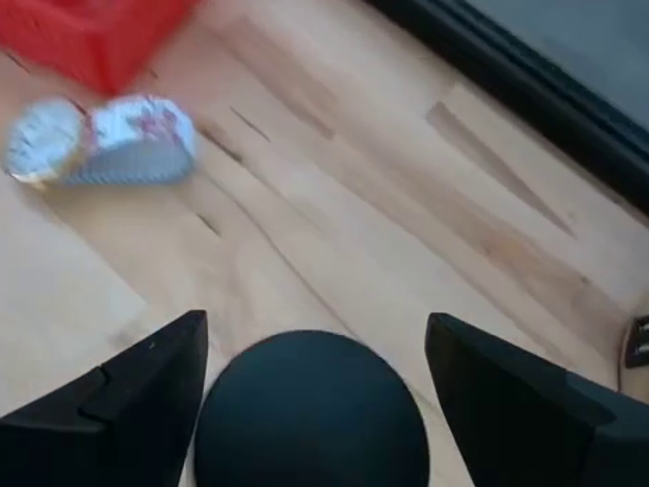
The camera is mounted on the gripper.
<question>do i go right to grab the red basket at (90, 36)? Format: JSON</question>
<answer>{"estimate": false}</answer>
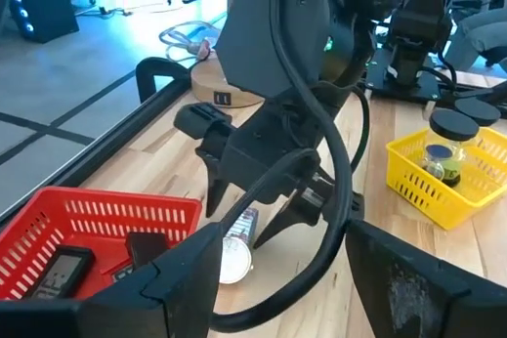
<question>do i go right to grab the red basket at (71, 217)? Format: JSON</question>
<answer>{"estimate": false}</answer>
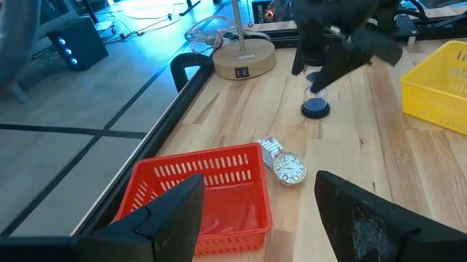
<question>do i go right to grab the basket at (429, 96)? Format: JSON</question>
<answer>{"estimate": true}</answer>
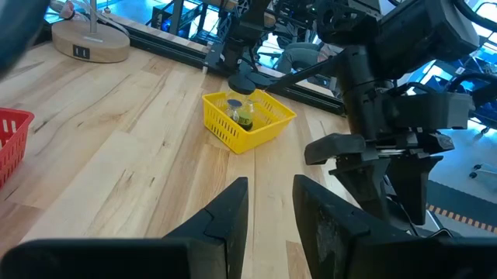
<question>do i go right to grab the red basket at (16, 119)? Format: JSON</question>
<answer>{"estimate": false}</answer>
